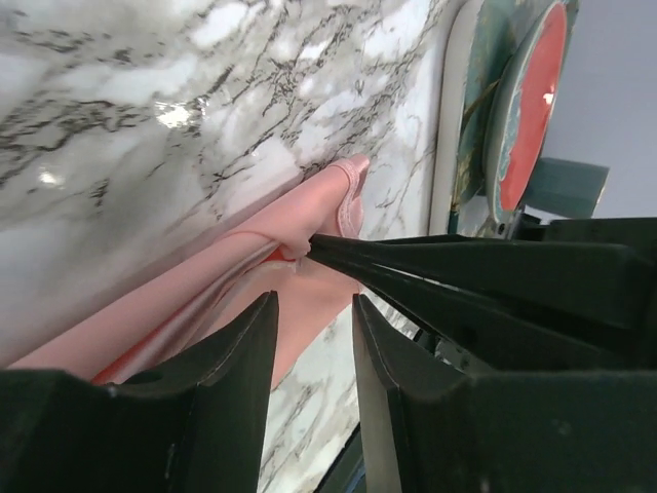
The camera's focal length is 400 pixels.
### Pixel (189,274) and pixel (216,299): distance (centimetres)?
1.6 cm.

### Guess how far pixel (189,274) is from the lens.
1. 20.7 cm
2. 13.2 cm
2

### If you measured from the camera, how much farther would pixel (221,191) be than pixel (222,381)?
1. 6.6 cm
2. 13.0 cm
1

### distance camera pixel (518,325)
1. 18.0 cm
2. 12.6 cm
2

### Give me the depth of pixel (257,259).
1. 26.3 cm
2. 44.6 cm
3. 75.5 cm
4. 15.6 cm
4

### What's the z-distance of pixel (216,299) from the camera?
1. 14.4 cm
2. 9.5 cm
1

